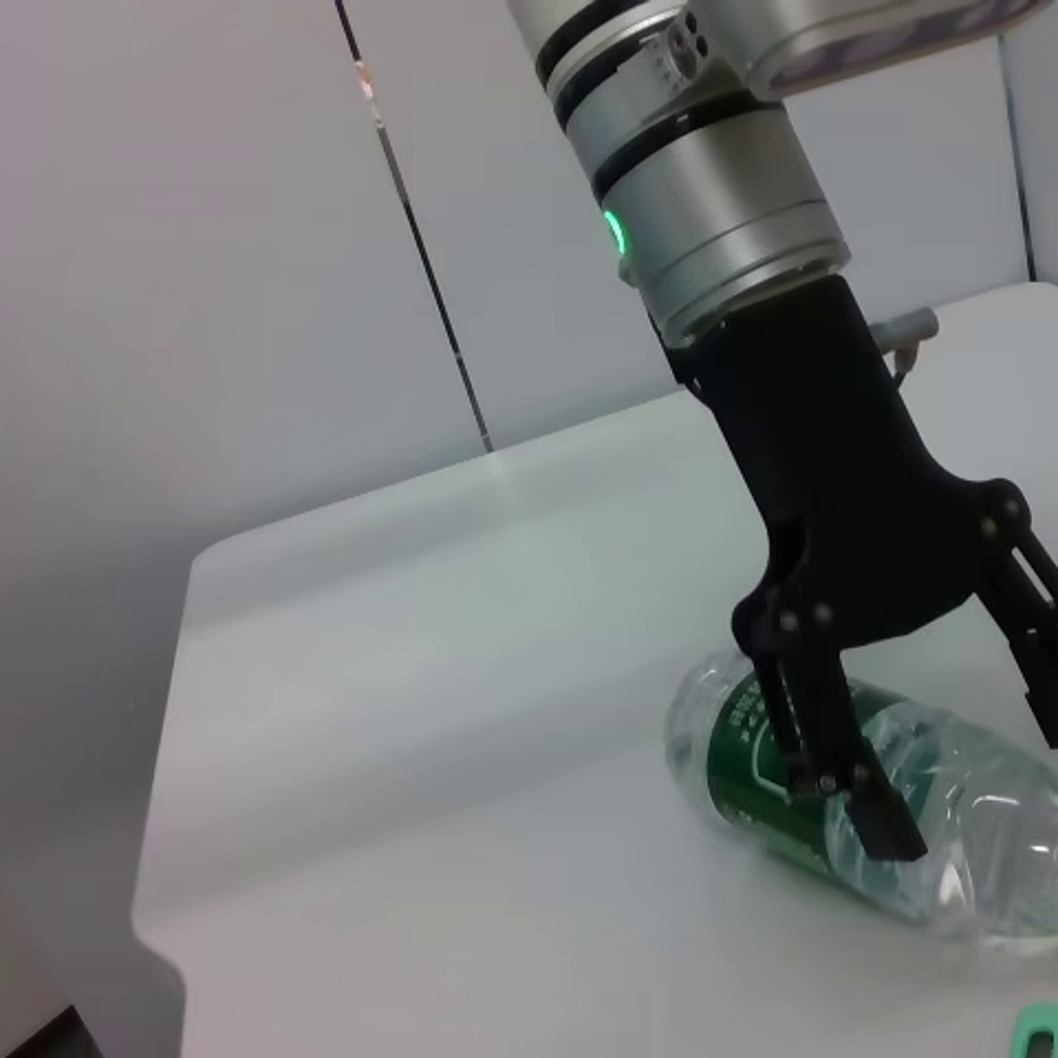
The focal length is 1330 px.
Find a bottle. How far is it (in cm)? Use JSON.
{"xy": [1021, 871], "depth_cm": 34.6}
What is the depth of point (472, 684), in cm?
60.1
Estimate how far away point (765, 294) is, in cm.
33.0
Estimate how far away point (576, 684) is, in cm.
58.1
